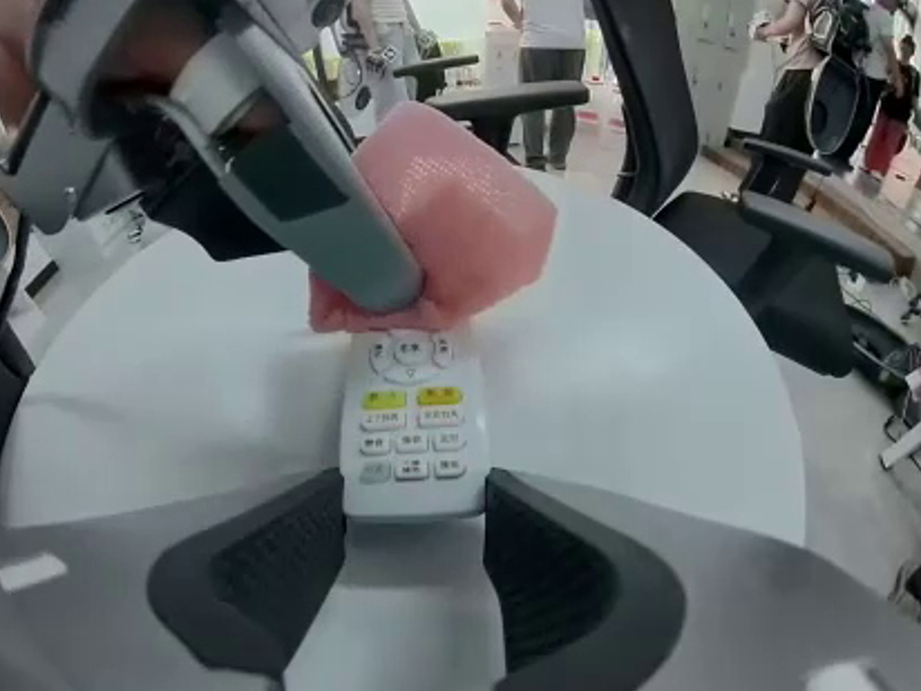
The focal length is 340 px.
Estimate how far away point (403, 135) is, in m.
0.108
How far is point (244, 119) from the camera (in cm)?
7.2
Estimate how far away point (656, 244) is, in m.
0.224
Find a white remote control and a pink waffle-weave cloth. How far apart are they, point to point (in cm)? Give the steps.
White remote control: pixel (410, 430), depth ≈ 10.4 cm
Pink waffle-weave cloth: pixel (457, 242), depth ≈ 11.3 cm
Gap across the image ≈ 6.3 cm
Depth gap = 11.3 - 10.4 = 0.9 cm
Distance = √(gap across the image² + depth gap²) = √(6.3² + 0.9²) = 6.4 cm
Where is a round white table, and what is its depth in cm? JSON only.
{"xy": [647, 361], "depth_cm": 15.8}
